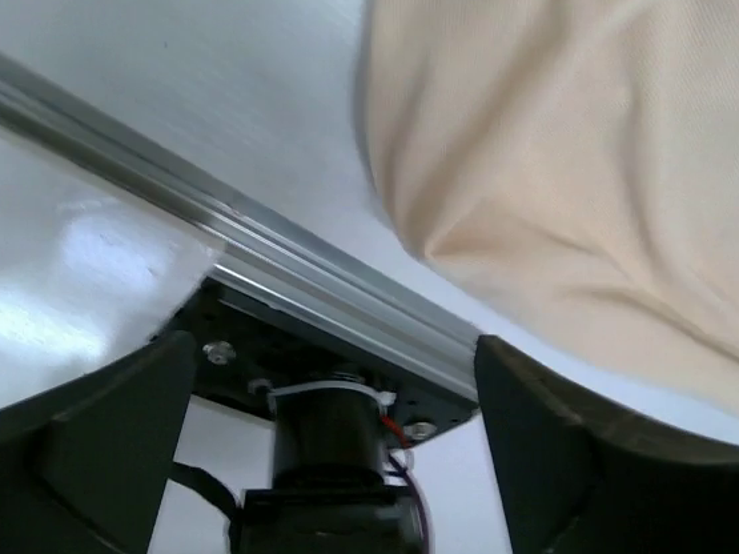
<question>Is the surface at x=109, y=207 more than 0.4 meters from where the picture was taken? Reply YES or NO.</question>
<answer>NO</answer>
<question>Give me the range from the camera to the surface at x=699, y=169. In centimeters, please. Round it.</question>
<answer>approximately 21 centimeters</answer>
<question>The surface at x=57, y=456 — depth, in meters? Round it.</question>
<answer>approximately 0.08 meters</answer>
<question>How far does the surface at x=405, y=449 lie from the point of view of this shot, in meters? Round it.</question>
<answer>approximately 0.38 meters</answer>
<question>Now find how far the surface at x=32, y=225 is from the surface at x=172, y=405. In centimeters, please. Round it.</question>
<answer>approximately 13 centimeters</answer>
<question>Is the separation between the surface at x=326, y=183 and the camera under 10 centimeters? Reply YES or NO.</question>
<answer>NO</answer>
